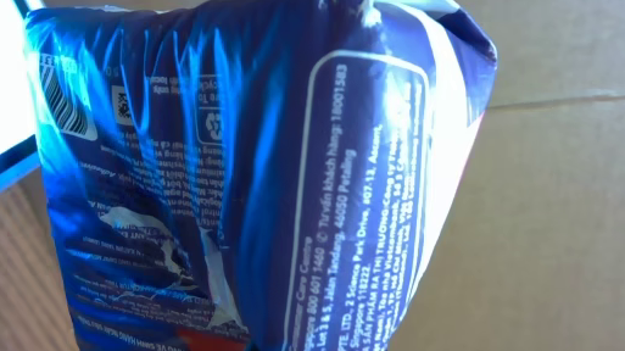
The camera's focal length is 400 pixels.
Q1. The surface at <567, 217>: how much farther than the surface at <22, 288>?
A1. 0.042 metres

Q2. Pick the nearer of the surface at <522, 176> and the surface at <282, 349>.
A2. the surface at <282, 349>

Q3. How far does the surface at <519, 135> lie from the point of view of this shot?
A3. 0.254 metres

Q4. quick q: the surface at <556, 237> farther from cam than the surface at <301, 174>? Yes or no?
A4. yes

Q5. If you measured straight from the surface at <282, 349> to the surface at <519, 135> with a ruler, what would you get?
A5. 0.242 metres

Q6. how far is it the surface at <556, 237> to the surface at <522, 176>
A6. 0.061 metres

